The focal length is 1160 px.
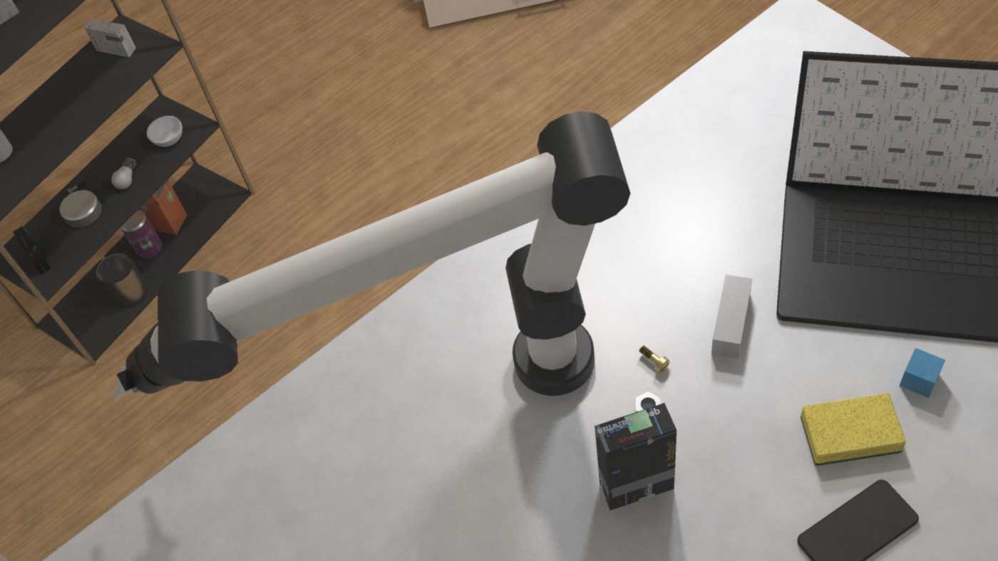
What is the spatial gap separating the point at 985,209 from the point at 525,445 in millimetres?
746

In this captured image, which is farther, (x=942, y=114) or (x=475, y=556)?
(x=942, y=114)

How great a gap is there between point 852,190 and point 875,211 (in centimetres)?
4.8

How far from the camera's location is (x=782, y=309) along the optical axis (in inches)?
63.24

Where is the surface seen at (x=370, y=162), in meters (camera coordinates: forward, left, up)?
(2.958, 0.329, 0.301)

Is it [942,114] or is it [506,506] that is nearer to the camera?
[506,506]

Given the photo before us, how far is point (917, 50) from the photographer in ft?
9.746

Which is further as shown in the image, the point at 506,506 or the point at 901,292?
the point at 901,292

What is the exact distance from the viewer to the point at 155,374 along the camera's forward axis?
134.5cm

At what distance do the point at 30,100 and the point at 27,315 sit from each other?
0.552m

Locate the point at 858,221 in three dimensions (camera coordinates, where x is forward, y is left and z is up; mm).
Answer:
(1673, -519, 86)

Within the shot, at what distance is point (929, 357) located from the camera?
151.0 centimetres

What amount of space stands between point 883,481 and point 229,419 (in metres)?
0.877

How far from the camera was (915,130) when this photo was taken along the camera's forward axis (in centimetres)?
162.8

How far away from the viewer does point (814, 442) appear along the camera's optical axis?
1.473 m

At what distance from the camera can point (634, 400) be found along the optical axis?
156.6 cm

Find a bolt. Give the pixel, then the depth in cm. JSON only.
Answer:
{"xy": [655, 359], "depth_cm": 157.8}

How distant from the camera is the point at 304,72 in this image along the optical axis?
316.4 centimetres

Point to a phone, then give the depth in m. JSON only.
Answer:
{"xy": [860, 526], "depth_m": 1.427}
